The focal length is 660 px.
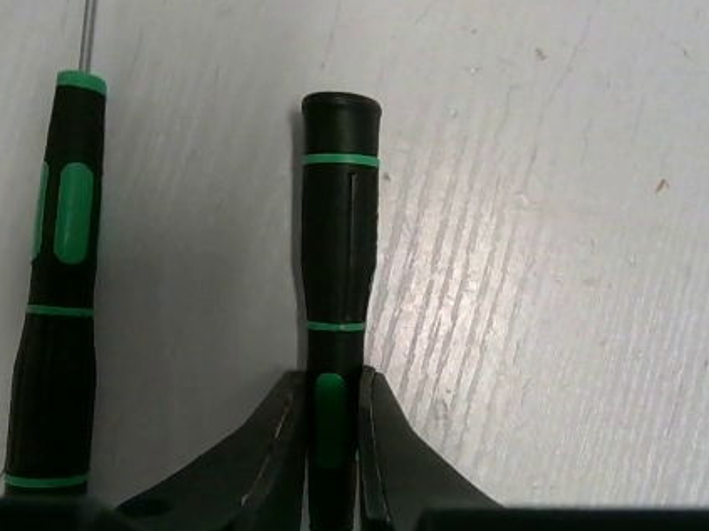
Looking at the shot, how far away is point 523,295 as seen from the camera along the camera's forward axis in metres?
0.16

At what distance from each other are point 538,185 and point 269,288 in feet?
0.22

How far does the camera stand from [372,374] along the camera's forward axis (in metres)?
0.14

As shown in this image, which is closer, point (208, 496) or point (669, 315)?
point (208, 496)

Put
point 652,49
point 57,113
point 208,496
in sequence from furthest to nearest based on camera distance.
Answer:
1. point 652,49
2. point 57,113
3. point 208,496

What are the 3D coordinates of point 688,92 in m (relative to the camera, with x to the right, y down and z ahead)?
(0.081, -0.042, 0.161)

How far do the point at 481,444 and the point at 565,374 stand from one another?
0.03 metres

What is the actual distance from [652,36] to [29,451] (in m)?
0.17

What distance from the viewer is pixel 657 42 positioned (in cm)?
16.0

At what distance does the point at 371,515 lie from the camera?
0.07 m

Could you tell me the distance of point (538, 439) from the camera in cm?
15.5

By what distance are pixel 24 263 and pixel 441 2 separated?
11.1cm

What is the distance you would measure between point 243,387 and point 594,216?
0.09m

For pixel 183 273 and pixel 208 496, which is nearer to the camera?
pixel 208 496

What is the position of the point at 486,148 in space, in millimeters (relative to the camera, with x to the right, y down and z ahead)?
(31, -27, 156)

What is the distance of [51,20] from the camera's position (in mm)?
147

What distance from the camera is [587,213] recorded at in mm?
158

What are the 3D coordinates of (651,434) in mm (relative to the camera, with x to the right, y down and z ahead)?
(73, 42, 158)

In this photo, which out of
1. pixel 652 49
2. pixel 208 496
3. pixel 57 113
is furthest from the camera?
pixel 652 49

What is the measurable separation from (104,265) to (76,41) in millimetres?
49

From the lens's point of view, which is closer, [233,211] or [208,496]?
[208,496]

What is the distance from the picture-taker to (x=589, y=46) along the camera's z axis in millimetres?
158

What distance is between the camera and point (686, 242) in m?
0.16
